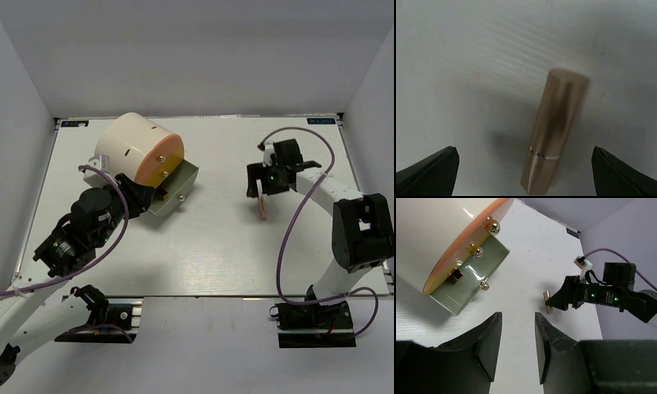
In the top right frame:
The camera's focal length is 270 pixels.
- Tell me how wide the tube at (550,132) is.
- Roughly 0.020 metres.
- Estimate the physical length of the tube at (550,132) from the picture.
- Roughly 0.081 metres.
